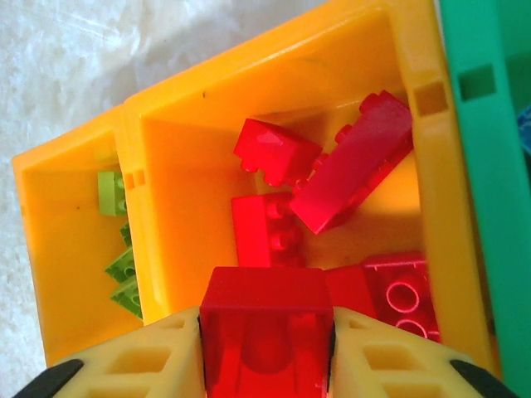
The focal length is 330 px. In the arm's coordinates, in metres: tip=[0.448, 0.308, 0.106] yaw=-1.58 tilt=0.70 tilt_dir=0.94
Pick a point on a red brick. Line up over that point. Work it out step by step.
Red brick: at (266, 319)
Going straight down, the gripper lands at: (267, 325)
Gap right in the picture ≈ 0.008 m
Gap up in the picture ≈ 0.009 m
Picture right, in the arm's axes = (cos(yaw), sin(yaw)) = (cos(-1.58), sin(-1.58)) = (-0.009, -1.000)
Picture up, in the arm's axes = (-sin(yaw), cos(yaw)) = (1.000, -0.009)
Move = gap right × picture right + gap up × picture up = 0.008 × (-0.009, -1.000) + 0.009 × (1.000, -0.009) = (0.009, -0.008) m
Target = tip + move = (0.448, 0.308) + (0.009, -0.008) = (0.457, 0.300) m
Distance to move = √(0.009² + (-0.008)²) = 0.012 m
Lined up already (within 0.02 m)? 0.012 < 0.02, so yes
